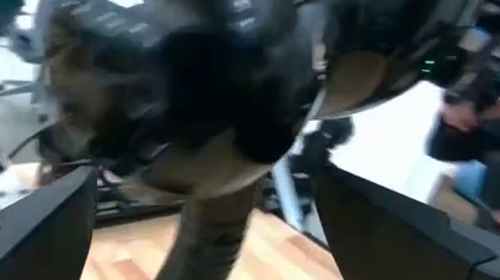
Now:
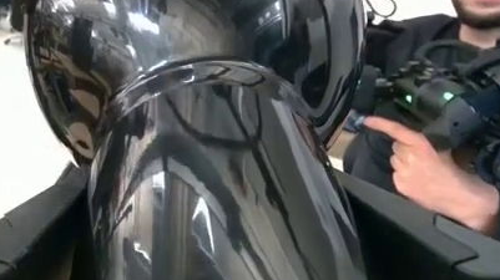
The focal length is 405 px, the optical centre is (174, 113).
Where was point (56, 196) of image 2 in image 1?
on the gripper
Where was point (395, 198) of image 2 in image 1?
on the gripper
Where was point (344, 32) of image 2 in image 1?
moved
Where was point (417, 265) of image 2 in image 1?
on the gripper
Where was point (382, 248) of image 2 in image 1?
on the gripper
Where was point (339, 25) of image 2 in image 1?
moved
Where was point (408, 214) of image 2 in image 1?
on the gripper
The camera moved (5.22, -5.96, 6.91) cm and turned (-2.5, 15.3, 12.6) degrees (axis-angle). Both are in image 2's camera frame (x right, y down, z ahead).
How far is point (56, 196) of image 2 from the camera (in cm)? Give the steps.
Same point in image 1: it moves with the camera, so can't triangulate
Estimated depth ≈ 8.4 cm
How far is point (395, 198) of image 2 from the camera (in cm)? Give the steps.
Same point in image 1: it moves with the camera, so can't triangulate
Estimated depth ≈ 8.4 cm
